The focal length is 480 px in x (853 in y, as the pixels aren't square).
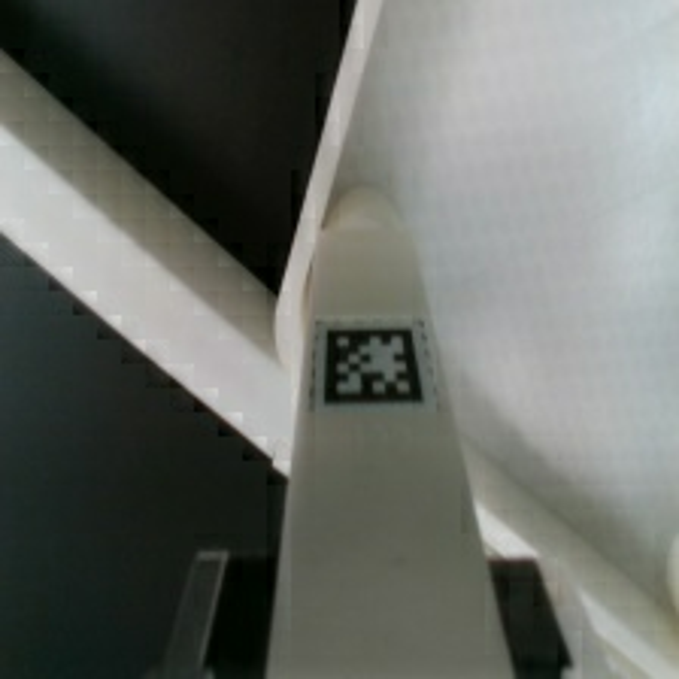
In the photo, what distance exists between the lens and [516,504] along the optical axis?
0.189 meters

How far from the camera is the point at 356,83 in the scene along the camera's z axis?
143 mm

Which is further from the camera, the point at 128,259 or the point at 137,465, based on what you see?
the point at 137,465

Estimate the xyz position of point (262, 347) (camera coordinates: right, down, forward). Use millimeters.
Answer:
(-27, 2, 157)

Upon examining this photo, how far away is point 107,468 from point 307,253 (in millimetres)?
120

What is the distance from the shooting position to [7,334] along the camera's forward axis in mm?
192

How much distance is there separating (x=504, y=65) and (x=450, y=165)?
25 millimetres

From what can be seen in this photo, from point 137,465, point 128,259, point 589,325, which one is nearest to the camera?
point 128,259

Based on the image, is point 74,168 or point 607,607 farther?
point 607,607

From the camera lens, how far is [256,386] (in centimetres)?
15.7

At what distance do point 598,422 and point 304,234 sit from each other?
0.126 metres

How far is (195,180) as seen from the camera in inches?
6.88

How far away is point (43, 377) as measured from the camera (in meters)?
0.195

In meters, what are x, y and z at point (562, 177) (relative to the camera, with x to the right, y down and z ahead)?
(0.076, -0.031, 0.167)

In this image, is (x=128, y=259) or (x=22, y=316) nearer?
(x=128, y=259)

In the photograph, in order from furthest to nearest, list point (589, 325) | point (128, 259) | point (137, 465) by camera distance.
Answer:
point (137, 465)
point (589, 325)
point (128, 259)

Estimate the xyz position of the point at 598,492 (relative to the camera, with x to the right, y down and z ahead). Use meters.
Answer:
(0.103, 0.036, 0.194)

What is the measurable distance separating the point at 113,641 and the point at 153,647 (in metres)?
0.018

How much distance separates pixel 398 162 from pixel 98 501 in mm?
151

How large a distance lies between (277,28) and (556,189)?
101 mm

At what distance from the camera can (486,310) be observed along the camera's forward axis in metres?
0.180

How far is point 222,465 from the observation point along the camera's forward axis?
20.0 cm

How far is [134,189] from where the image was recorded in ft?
0.545
